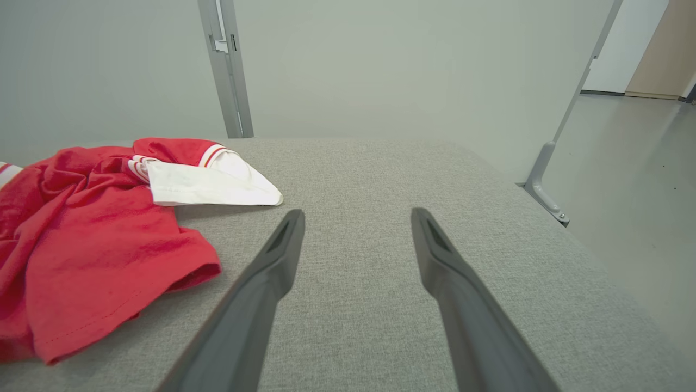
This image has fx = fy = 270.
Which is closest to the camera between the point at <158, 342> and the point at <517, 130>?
the point at <158, 342>
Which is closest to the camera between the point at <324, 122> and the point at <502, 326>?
the point at <502, 326>
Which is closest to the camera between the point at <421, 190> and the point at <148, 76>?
the point at <421, 190>
